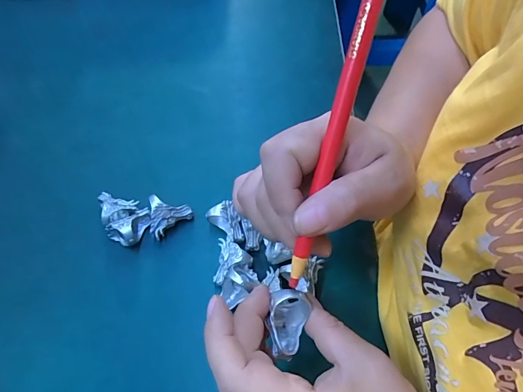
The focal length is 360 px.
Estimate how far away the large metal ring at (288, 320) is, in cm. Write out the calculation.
Edge pixels: (292, 288), (280, 359)
Physical size ≈ 4.0 cm
Size in the image = √((292 − 280)² + (359 − 288)²) = 72 px
Distance = focal length × physical size / size in the image = 360 × 4.0 / 72 = 20.0 cm
